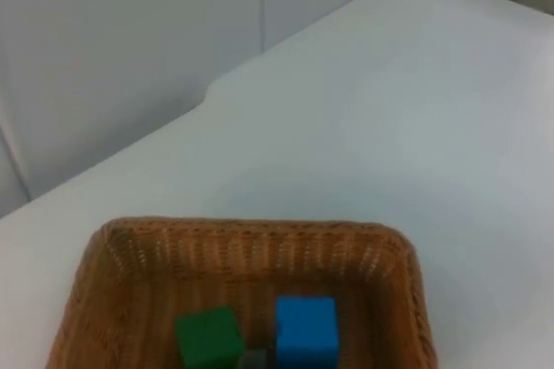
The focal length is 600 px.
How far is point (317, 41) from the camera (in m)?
0.91
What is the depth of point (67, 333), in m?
0.48
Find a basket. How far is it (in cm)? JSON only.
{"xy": [150, 270], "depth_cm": 58.6}
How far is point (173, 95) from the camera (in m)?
0.80
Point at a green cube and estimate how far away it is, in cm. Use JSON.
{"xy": [209, 337], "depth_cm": 48.0}
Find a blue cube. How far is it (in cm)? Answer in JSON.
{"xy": [307, 337], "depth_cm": 47.9}
